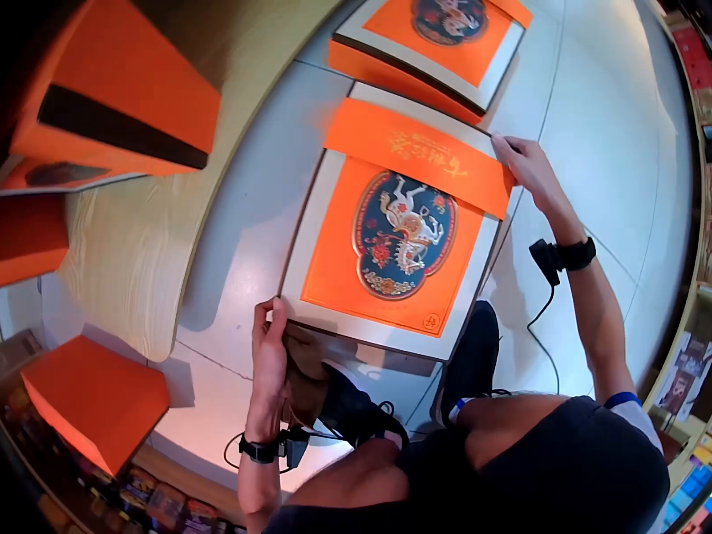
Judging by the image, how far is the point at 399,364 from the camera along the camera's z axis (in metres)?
0.490

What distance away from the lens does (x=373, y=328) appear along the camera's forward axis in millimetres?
369

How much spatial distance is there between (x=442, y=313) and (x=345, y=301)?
0.140 metres

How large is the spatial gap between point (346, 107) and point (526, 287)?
471 mm

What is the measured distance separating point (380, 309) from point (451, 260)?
0.120 m

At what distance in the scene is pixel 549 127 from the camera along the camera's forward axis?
1.417 feet

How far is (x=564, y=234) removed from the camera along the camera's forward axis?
0.290m

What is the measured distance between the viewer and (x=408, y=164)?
33.2 cm

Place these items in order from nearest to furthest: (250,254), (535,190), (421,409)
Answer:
(535,190) < (250,254) < (421,409)

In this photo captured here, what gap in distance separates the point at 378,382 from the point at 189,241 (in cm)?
41.3

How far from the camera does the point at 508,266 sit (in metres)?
0.481

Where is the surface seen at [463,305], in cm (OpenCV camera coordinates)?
(15.4, 5.6, 37.2)

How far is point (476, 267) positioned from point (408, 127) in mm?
217

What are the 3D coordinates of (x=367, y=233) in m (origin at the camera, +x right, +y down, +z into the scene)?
(0.014, -0.043, 0.349)

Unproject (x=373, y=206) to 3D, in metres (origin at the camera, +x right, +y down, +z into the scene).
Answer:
(0.022, -0.078, 0.345)

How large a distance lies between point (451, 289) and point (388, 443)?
0.875 feet

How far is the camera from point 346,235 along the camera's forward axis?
348 mm

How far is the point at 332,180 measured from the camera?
13.31 inches

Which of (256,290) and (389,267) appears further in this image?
(256,290)

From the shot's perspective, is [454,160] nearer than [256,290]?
Yes

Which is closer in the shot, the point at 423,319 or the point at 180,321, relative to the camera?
the point at 423,319

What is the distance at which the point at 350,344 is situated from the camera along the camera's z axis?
1.587 feet

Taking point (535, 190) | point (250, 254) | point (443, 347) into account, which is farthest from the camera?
point (250, 254)
